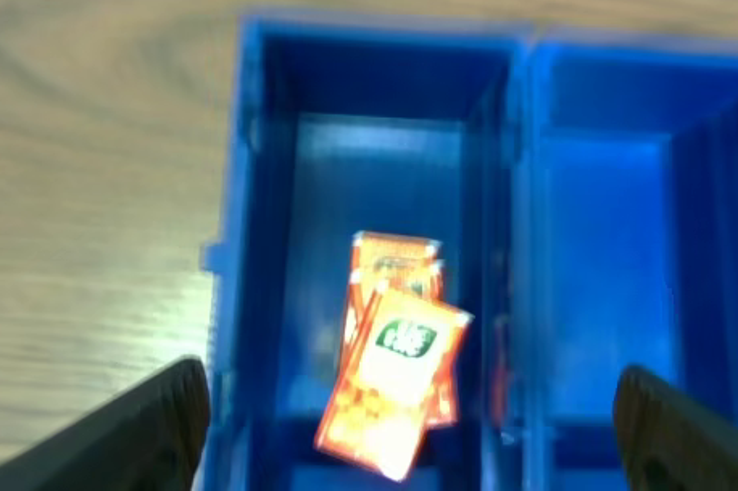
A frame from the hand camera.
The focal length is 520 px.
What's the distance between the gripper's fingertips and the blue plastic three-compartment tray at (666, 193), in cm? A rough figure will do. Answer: ~20 centimeters.
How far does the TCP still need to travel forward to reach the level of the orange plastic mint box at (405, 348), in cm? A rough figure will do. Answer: ~7 centimeters.
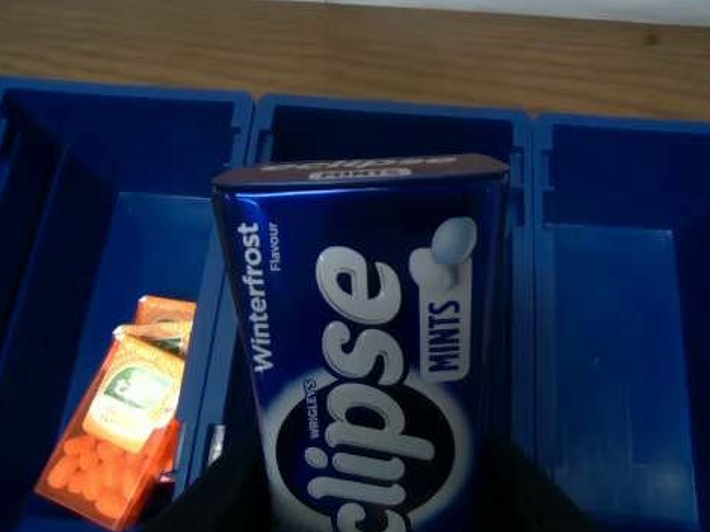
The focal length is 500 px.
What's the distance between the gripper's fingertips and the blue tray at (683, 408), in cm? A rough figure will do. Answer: ~18 centimeters.
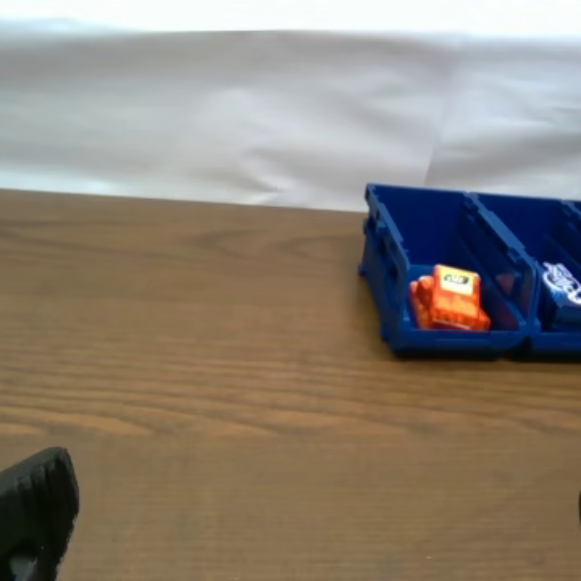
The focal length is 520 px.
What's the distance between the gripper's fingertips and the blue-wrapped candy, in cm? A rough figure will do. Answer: ~36 centimeters.
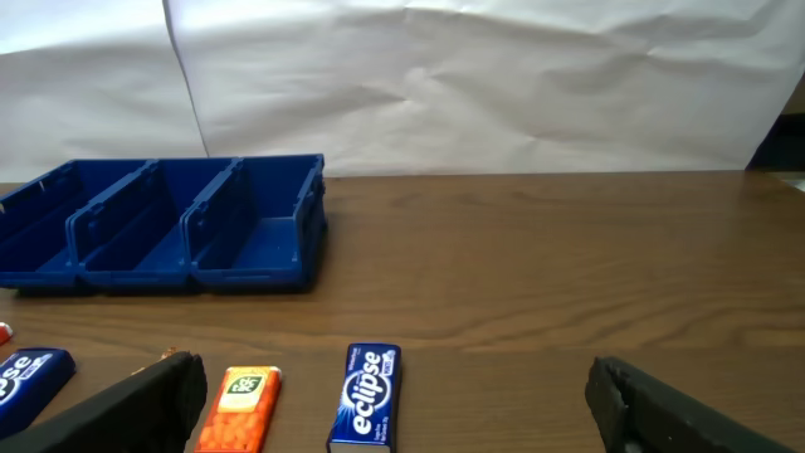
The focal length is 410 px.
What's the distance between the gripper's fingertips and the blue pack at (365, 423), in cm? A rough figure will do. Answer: ~17 centimeters.
